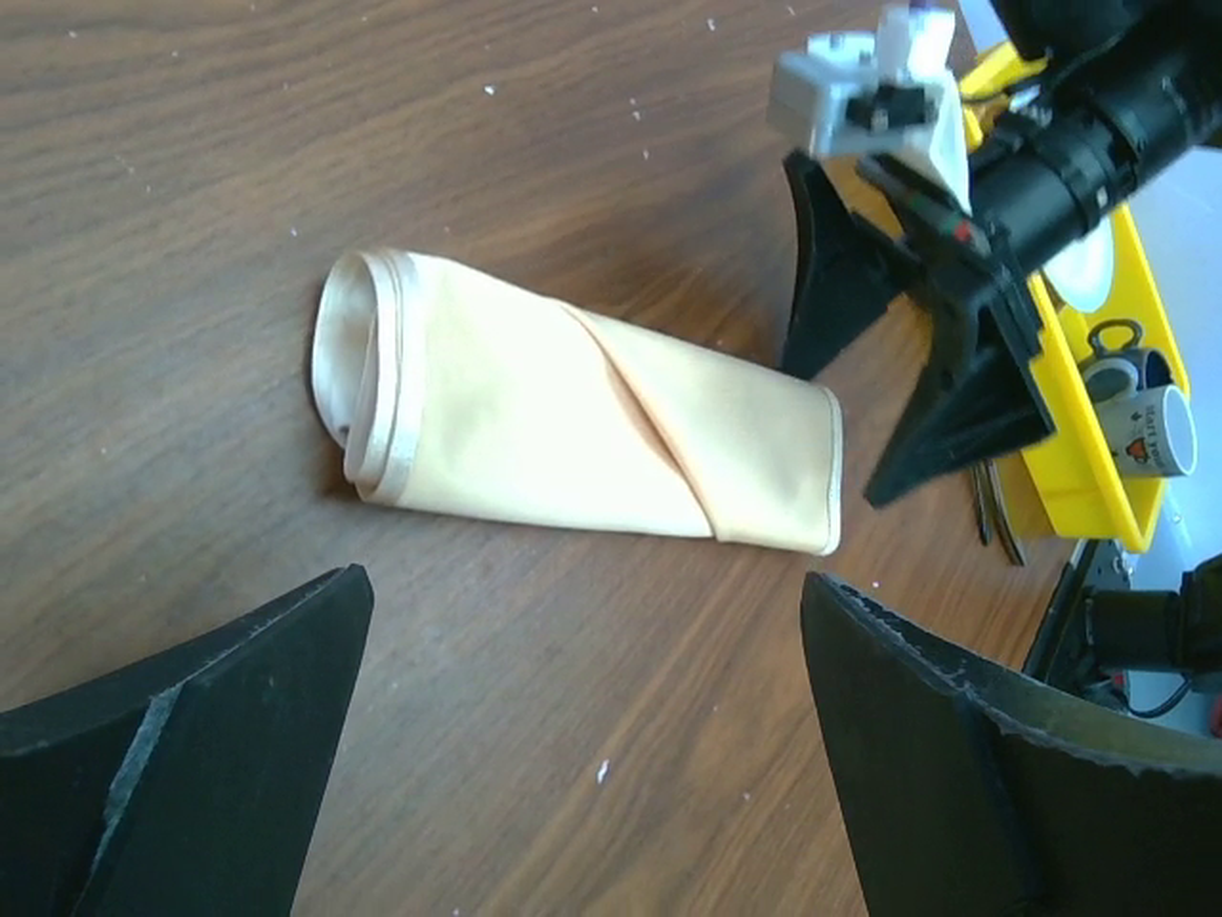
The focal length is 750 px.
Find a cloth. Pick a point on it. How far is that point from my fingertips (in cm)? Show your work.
Where the fingertips would meet: pixel (582, 587), depth ≈ 14.8 cm
Cloth: pixel (478, 396), depth ≈ 25.3 cm
Ahead = object depth - fingertip depth = 25.3 - 14.8 = 10.5 cm
Right of the fingertips ≈ -4.1 cm
Down from the fingertips ≈ -4.8 cm
Distance = √(ahead² + right² + down²) = √(10.5² + (-4.1)² + (-4.8)²) = 12.3 cm
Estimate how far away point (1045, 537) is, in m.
0.594
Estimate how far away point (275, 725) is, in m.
0.108
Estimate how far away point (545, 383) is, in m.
0.275
